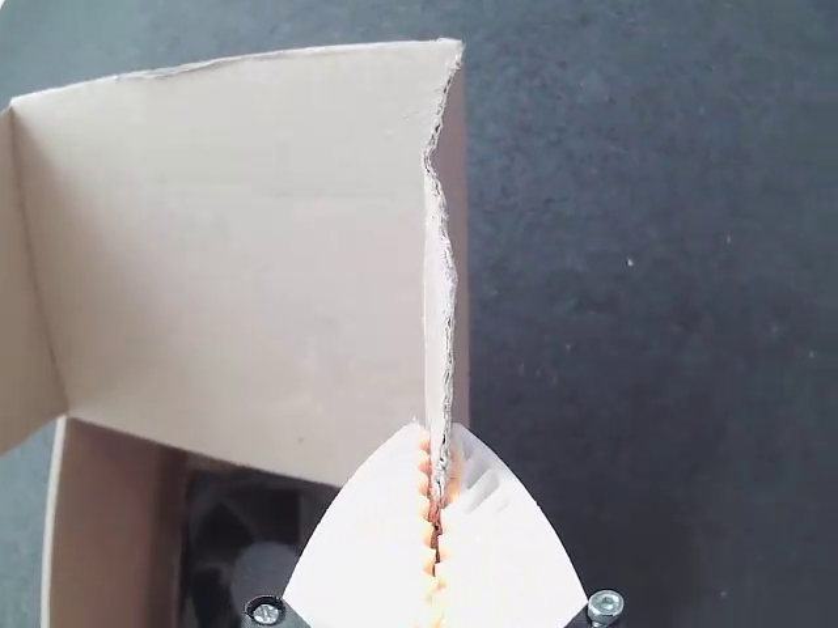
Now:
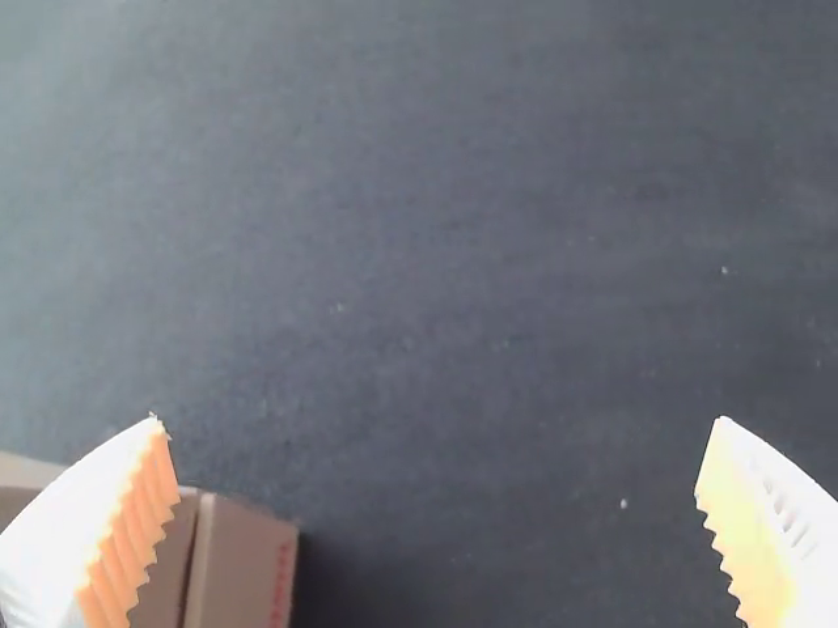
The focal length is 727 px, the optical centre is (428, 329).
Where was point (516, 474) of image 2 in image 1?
[798, 506]
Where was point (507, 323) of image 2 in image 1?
[816, 326]
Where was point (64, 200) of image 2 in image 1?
[248, 47]
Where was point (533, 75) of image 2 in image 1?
out of view
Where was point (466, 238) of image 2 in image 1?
[782, 209]
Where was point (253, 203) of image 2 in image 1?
[519, 97]
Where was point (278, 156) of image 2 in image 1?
[552, 44]
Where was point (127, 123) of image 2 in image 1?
out of view
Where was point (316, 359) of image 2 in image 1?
[596, 320]
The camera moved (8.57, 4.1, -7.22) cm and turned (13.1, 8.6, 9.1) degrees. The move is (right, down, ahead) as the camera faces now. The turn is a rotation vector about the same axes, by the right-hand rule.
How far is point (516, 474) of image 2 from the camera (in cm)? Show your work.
Match in image 1: (798, 506)
Lens distortion: too large to triangulate
Depth: about 31.8 cm
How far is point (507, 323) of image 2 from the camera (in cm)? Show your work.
Match in image 1: (816, 326)
Lens distortion: too large to triangulate
Depth: about 35.0 cm
